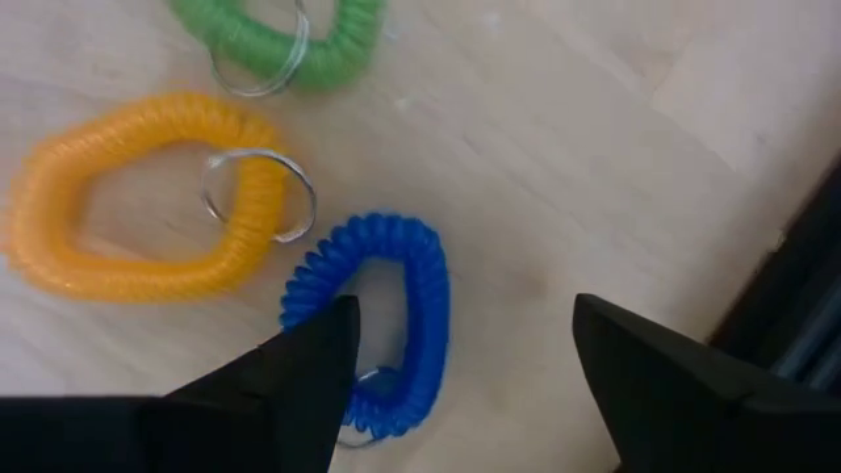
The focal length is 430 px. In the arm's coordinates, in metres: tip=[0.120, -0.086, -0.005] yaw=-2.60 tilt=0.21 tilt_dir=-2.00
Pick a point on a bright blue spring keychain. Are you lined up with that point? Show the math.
Bright blue spring keychain: pixel (389, 237)
Going straight down, the gripper lands at: (461, 307)
Error right in the image ≈ -0.019 m
Error up in the image ≈ 0.021 m
Image right, in the arm's axes = (cos(yaw), sin(yaw)) = (cos(-2.60), sin(-2.60)) = (-0.857, -0.516)
Image up, in the arm's axes = (-sin(yaw), cos(yaw)) = (0.516, -0.857)
Move = error right × image right + error up × image up = -0.019 × (-0.857, -0.516) + 0.021 × (0.516, -0.857) = (0.027, -0.008) m
Goal = tip + move = (0.120, -0.086) + (0.027, -0.008) = (0.147, -0.094) m
Distance to move = √(0.027² + (-0.008)²) = 0.028 m
Lined up (within 0.02 m)? 0.028 ≥ 0.02, so no
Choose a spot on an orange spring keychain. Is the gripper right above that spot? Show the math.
Orange spring keychain: pixel (179, 117)
Going straight down, the gripper lands at: (461, 307)
Error right in the image ≈ -0.063 m
Error up in the image ≈ 0.047 m
Image right, in the arm's axes = (cos(yaw), sin(yaw)) = (cos(-2.60), sin(-2.60)) = (-0.857, -0.516)
Image up, in the arm's axes = (-sin(yaw), cos(yaw)) = (0.516, -0.857)
Move = error right × image right + error up × image up = -0.063 × (-0.857, -0.516) + 0.047 × (0.516, -0.857) = (0.078, -0.008) m
Goal = tip + move = (0.120, -0.086) + (0.078, -0.008) = (0.198, -0.094) m
Distance to move = √(0.078² + (-0.008)²) = 0.078 m
Lined up (within 0.02 m)? 0.078 ≥ 0.02, so no
